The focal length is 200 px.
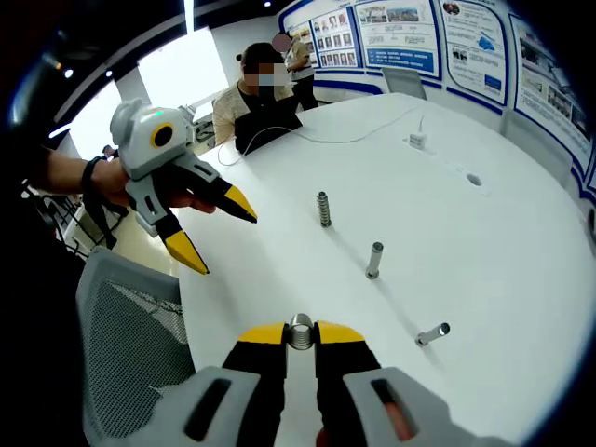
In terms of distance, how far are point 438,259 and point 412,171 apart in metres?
0.205

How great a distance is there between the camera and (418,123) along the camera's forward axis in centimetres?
50.0

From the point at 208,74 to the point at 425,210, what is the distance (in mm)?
4536

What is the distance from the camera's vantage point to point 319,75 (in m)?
2.821

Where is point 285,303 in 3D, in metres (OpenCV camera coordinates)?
(-0.020, 0.088, 0.226)

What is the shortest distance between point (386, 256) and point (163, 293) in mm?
349

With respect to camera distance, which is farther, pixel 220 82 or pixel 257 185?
pixel 220 82

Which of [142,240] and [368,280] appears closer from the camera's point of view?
[368,280]

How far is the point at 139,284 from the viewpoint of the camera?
221 millimetres

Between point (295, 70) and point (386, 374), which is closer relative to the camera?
point (386, 374)

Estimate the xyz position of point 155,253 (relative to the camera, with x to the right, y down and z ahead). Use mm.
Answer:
(-1449, 229, 1531)

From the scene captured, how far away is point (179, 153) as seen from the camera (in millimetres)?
183

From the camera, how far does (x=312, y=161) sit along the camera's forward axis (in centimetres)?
42.4

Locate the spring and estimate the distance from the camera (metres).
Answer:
(300,329), 0.106 metres

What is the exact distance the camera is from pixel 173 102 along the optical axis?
272.7cm

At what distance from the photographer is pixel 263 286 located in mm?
248

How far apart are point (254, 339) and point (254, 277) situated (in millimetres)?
184

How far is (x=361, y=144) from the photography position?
1.445 feet
